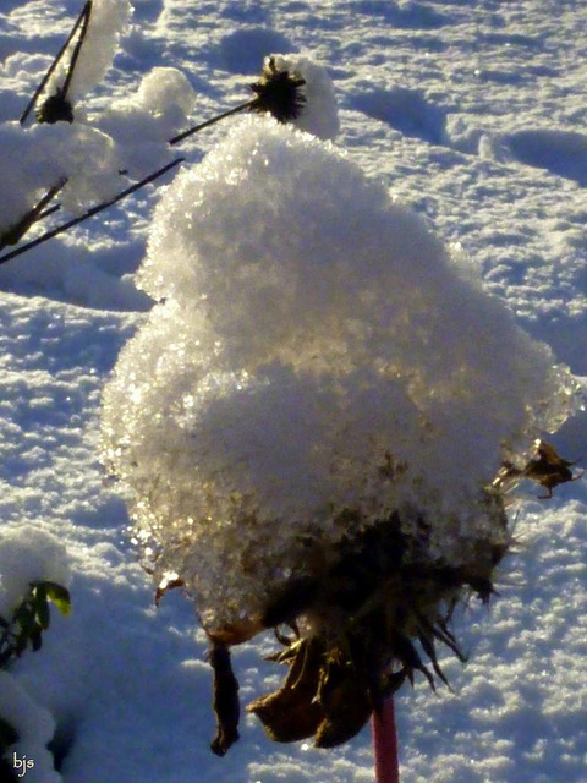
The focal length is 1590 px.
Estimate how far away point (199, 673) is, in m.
0.658
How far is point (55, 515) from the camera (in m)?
0.743
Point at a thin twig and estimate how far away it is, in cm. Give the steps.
Pixel: (213, 121)
Endpoints: (169, 142), (257, 100)
Apparent span = √((257 − 169)² + (142 − 100)²) = 98 px
Real span ≈ 3.6 cm
Distance from the camera = focal length × real span ÷ apparent span = 1590 × 3.6 ÷ 98 = 58.4 cm
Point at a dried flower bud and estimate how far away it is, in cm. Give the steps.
Pixel: (279, 92)
Endpoints: (265, 58), (289, 120)
Apparent span = √((289 − 265)² + (120 − 58)²) = 66 px
Real span ≈ 2.5 cm
Distance from the camera = focal length × real span ÷ apparent span = 1590 × 2.5 ÷ 66 = 60.2 cm
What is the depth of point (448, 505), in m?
0.387
